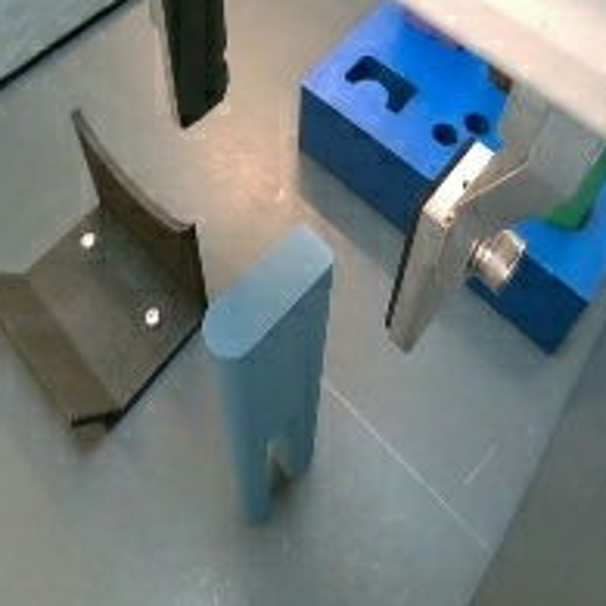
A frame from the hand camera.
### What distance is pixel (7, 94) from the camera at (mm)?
431 mm

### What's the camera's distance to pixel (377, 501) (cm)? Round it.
29 cm

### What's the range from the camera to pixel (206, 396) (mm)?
314 mm

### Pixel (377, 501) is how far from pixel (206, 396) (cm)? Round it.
12 cm

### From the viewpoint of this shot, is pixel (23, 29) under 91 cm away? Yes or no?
Yes

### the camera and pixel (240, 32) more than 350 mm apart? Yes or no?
Yes

